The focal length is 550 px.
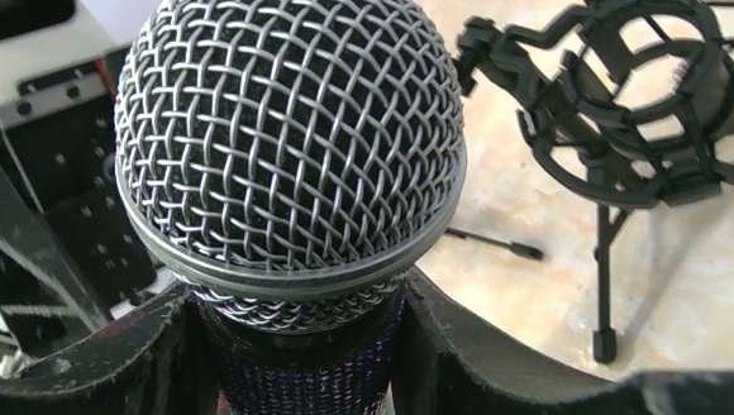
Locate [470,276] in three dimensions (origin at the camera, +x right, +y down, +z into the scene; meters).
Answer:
(0.084, 0.056, 0.461)

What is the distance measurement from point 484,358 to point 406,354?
0.100 ft

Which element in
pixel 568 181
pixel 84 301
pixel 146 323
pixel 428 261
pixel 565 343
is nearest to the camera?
pixel 146 323

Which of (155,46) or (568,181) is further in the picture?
(568,181)

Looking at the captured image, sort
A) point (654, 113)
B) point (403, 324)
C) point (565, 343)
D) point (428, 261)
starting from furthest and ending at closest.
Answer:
1. point (428, 261)
2. point (565, 343)
3. point (654, 113)
4. point (403, 324)

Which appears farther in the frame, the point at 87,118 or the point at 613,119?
the point at 87,118

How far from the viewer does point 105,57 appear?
22.3 cm

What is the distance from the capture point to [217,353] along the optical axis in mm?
103

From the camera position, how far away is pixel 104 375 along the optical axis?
6.7cm

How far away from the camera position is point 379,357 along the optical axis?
10.7 centimetres

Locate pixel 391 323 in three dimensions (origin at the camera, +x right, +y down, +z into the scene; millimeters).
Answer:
(4, 22, 105)

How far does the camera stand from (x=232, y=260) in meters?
0.072

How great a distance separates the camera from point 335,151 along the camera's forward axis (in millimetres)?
69

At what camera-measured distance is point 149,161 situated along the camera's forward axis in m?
0.071

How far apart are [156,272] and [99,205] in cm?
4.0

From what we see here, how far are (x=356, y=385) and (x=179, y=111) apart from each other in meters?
0.066

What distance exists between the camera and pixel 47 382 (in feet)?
0.205

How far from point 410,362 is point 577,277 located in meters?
0.319

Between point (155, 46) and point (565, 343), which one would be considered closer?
point (155, 46)

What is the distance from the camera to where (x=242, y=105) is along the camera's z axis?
67 millimetres

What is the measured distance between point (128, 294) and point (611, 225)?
28.5 cm

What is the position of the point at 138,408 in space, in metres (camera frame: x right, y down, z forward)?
(-0.028, 0.025, 0.066)

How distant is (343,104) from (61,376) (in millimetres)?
49
